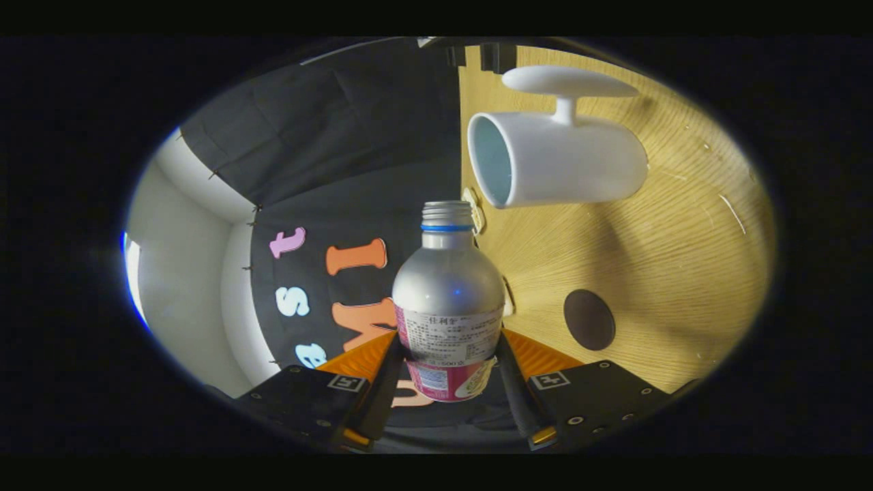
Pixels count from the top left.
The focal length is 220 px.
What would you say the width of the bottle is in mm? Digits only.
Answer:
55
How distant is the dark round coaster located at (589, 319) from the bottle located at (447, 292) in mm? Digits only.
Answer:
214
